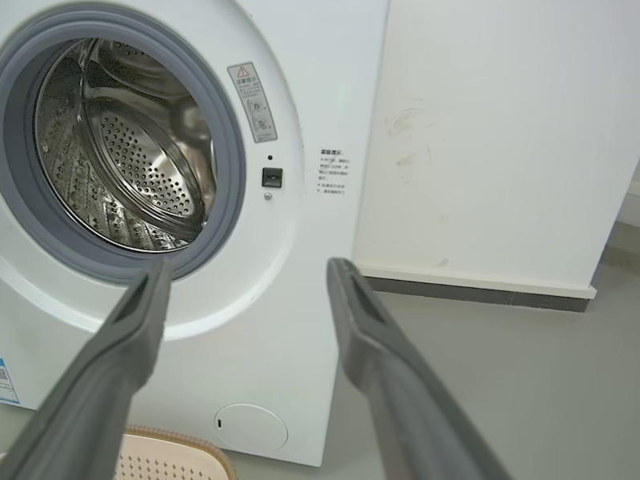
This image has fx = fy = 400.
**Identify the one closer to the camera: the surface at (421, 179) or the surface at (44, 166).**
The surface at (44, 166), by the look of it.

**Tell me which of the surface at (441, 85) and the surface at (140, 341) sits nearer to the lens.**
Closer: the surface at (140, 341)

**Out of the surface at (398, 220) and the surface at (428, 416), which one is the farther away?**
The surface at (398, 220).

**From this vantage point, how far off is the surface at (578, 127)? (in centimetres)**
It's about 99.5 cm away.

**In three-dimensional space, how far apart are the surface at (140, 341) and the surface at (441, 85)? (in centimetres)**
Around 99.5 cm.

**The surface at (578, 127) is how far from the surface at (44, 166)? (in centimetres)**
It comes to 108.1 cm.

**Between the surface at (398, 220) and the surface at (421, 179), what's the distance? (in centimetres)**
About 11.6 cm, straight-line.

